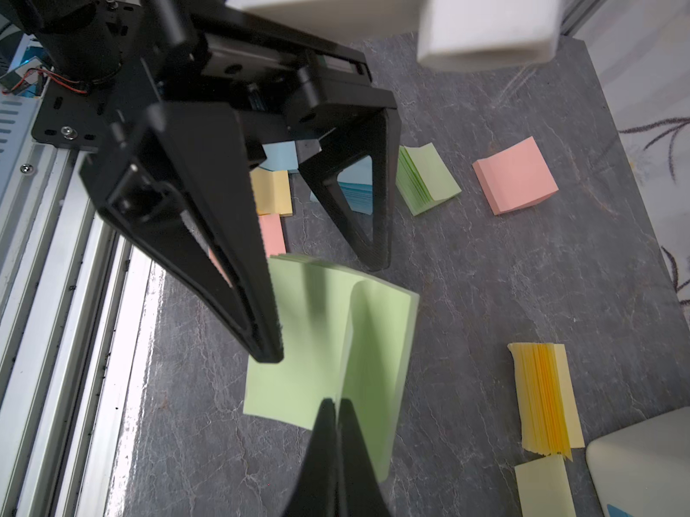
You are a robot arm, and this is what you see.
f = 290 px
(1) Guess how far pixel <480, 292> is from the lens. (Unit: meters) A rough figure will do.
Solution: 0.37 m.
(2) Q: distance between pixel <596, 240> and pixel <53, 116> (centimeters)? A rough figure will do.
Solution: About 70 cm apart.
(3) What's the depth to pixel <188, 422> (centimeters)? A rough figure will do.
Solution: Approximately 26 cm.
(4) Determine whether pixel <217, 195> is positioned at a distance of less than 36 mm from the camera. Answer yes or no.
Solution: no
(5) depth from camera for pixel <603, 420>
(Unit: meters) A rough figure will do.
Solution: Close to 0.36 m.
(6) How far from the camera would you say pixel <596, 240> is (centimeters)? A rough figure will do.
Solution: 44 cm, roughly.
